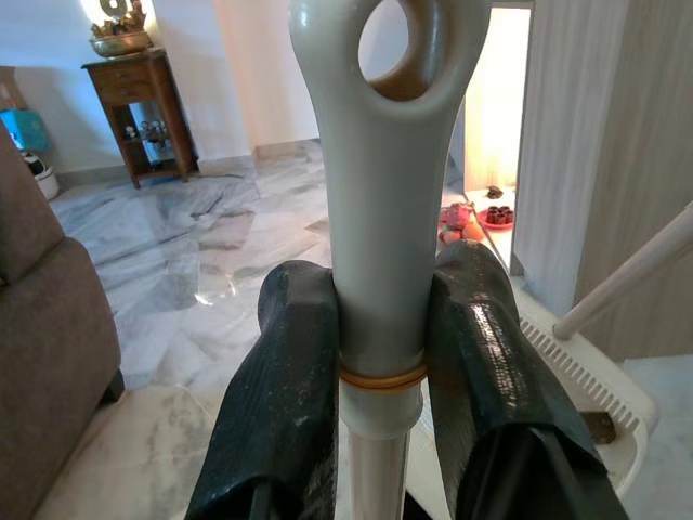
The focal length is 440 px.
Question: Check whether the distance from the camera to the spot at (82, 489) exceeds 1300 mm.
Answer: nope

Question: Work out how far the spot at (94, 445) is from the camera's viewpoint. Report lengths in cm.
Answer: It's about 102.3 cm away.

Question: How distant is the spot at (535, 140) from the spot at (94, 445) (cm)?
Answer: Roughly 126.8 cm.

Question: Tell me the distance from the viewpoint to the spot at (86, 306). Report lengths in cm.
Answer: The depth is 97.2 cm.

